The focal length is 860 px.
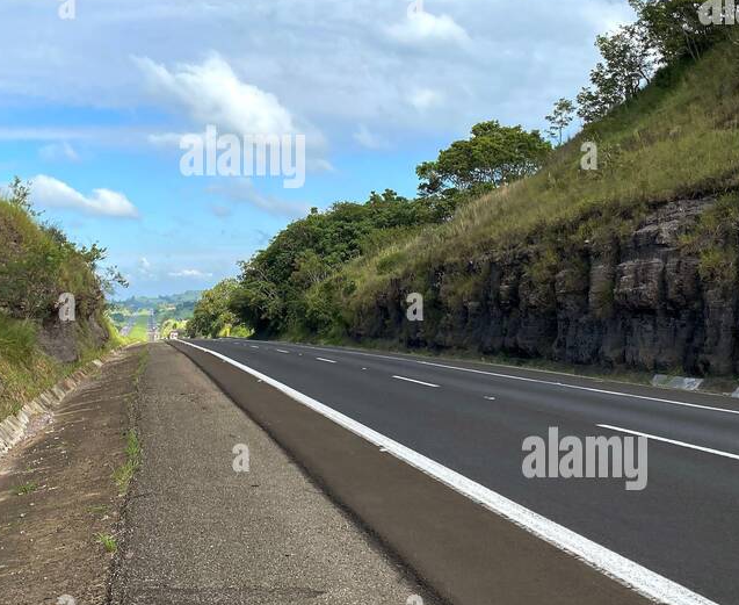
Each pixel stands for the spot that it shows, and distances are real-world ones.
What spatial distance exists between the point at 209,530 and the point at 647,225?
2340 centimetres

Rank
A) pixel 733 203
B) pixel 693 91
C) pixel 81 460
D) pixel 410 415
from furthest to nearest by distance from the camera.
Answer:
pixel 693 91
pixel 733 203
pixel 410 415
pixel 81 460

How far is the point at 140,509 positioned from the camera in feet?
26.6

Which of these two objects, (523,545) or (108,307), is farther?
(108,307)

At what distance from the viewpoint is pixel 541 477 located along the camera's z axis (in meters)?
9.53

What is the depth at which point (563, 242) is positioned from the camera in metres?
33.8

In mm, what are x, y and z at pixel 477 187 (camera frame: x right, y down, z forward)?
(9251, -10234, 77446)

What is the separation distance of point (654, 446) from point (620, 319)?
1753 centimetres

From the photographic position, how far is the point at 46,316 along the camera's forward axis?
27.3m

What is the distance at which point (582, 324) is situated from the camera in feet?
102

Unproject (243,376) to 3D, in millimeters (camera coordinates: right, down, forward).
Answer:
(-3805, 2184, 25748)

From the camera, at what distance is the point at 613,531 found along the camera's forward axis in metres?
7.31

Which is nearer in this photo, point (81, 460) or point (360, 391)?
point (81, 460)

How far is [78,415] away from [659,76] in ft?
154

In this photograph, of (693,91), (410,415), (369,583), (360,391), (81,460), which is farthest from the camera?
(693,91)

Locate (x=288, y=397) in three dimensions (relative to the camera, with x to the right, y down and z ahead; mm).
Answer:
(-1800, 2026, 18883)

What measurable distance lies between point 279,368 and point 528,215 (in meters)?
16.1

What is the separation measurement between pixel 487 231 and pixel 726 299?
20.5 metres

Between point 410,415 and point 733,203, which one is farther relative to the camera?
point 733,203

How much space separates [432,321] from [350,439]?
3507cm

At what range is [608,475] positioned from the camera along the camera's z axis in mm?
9727

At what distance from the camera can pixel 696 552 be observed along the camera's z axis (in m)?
6.76

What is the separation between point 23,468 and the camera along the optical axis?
1194 centimetres
